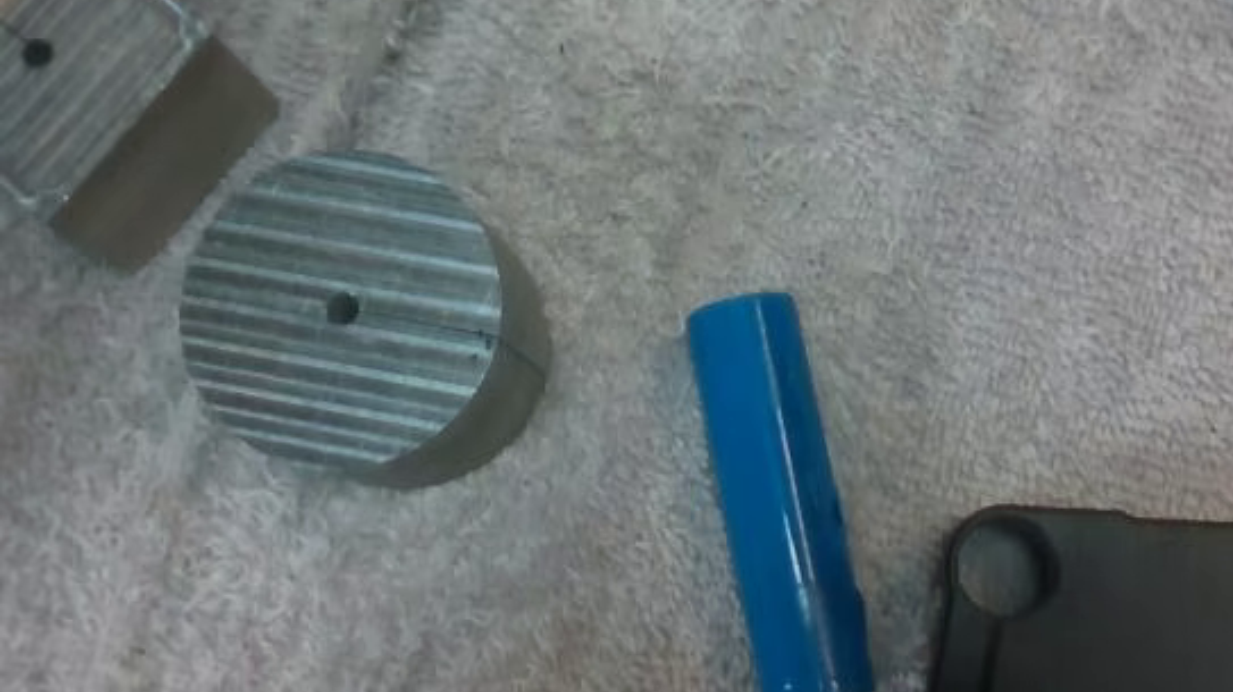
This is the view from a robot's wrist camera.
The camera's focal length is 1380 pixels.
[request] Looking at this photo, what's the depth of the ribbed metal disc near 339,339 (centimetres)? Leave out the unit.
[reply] 20.5
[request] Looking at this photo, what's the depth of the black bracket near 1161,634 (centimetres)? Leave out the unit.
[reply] 20.6
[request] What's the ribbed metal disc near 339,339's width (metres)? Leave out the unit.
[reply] 0.056
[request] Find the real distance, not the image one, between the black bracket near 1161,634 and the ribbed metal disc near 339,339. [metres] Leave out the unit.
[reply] 0.129
